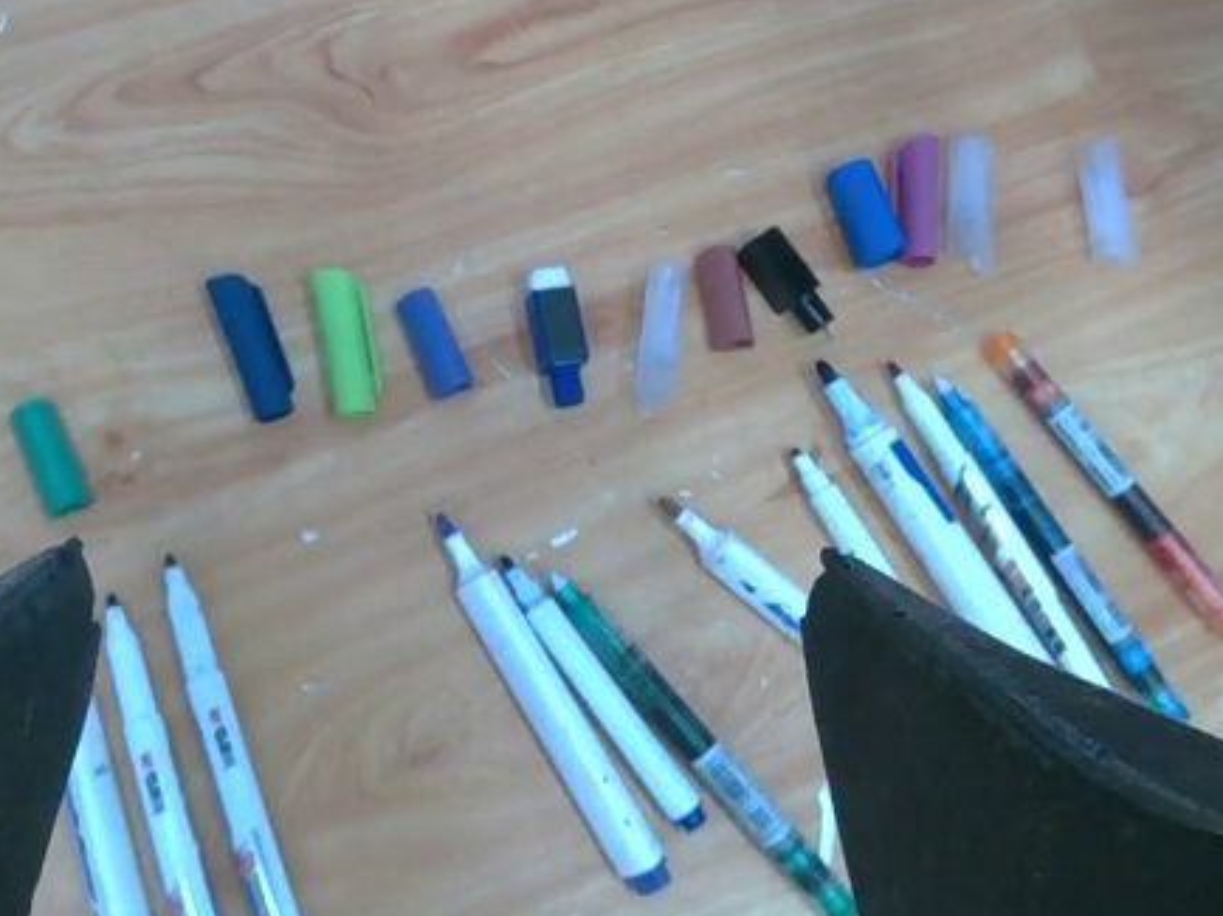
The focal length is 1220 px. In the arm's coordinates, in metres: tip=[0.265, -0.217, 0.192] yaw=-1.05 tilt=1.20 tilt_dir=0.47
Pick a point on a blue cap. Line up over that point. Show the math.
Blue cap: at (446, 376)
Where the gripper would land: (355, 707)
Gap right in the picture ≈ 0.021 m
Gap up in the picture ≈ 0.089 m
Picture right, in the arm's axes = (cos(yaw), sin(yaw)) = (cos(-1.05), sin(-1.05)) = (0.498, -0.867)
Picture up, in the arm's axes = (-sin(yaw), cos(yaw)) = (0.867, 0.498)
Move = gap right × picture right + gap up × picture up = 0.021 × (0.498, -0.867) + 0.089 × (0.867, 0.498) = (0.088, 0.026) m
Goal = tip + move = (0.265, -0.217) + (0.088, 0.026) = (0.353, -0.191) m
Length of the move = √(0.088² + 0.026²) = 0.092 m
Lined up already (within 0.02 m)? 0.092 ≥ 0.02, so no
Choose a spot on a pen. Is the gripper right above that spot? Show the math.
Pen: at (1168, 545)
Where the gripper would land: (355, 707)
Gap right in the picture ≈ 0.240 m
Gap up in the picture ≈ 0.053 m
Picture right, in the arm's axes = (cos(yaw), sin(yaw)) = (cos(-1.05), sin(-1.05)) = (0.498, -0.867)
Picture up, in the arm's axes = (-sin(yaw), cos(yaw)) = (0.867, 0.498)
Move = gap right × picture right + gap up × picture up = 0.240 × (0.498, -0.867) + 0.053 × (0.867, 0.498) = (0.165, -0.182) m
Goal = tip + move = (0.265, -0.217) + (0.165, -0.182) = (0.430, -0.399) m
Length of the move = √(0.165² + (-0.182)²) = 0.246 m
Lined up (within 0.02 m)? 0.246 ≥ 0.02, so no
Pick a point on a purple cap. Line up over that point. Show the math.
Purple cap: at (920, 156)
Where the gripper would land: (355, 707)
Gap right in the picture ≈ 0.167 m
Gap up in the picture ≈ 0.171 m
Picture right, in the arm's axes = (cos(yaw), sin(yaw)) = (cos(-1.05), sin(-1.05)) = (0.498, -0.867)
Picture up, in the arm's axes = (-sin(yaw), cos(yaw)) = (0.867, 0.498)
Move = gap right × picture right + gap up × picture up = 0.167 × (0.498, -0.867) + 0.171 × (0.867, 0.498) = (0.231, -0.060) m
Goal = tip + move = (0.265, -0.217) + (0.231, -0.060) = (0.496, -0.277) m
Length of the move = √(0.231² + (-0.060)²) = 0.239 m
Lined up already (within 0.02 m)? 0.239 ≥ 0.02, so no
